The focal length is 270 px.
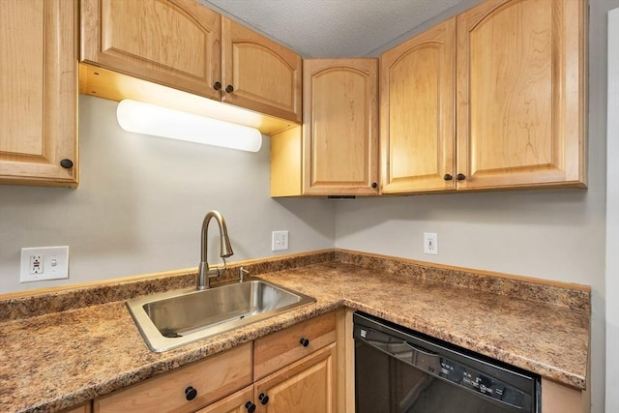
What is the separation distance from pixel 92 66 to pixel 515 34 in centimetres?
145

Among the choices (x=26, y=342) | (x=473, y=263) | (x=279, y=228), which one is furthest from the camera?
(x=279, y=228)

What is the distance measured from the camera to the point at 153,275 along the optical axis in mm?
1245

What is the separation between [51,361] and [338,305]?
2.98 ft

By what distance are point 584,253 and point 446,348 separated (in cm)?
71

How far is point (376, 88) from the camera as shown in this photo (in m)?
1.45

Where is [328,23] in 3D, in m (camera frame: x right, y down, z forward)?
(0.11, -1.04, 1.54)

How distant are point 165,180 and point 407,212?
1.32m

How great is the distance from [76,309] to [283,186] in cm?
105

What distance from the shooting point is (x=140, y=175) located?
4.01 feet

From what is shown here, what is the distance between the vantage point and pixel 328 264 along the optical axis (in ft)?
6.27

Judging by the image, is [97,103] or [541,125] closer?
[541,125]

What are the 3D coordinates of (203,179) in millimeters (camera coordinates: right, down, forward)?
(-548, -140, 1410)

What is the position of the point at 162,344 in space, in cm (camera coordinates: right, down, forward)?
(-42, 39, 78)

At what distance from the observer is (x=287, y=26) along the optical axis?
1571mm

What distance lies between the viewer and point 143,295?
1.19 meters

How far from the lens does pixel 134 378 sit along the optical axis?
0.66 metres

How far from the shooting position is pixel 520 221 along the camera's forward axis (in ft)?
3.97

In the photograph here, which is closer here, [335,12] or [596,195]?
[596,195]

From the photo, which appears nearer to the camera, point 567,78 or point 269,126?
point 567,78

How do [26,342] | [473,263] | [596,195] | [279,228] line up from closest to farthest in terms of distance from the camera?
[26,342] → [596,195] → [473,263] → [279,228]

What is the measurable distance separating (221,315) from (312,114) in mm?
1128

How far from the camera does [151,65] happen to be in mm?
969
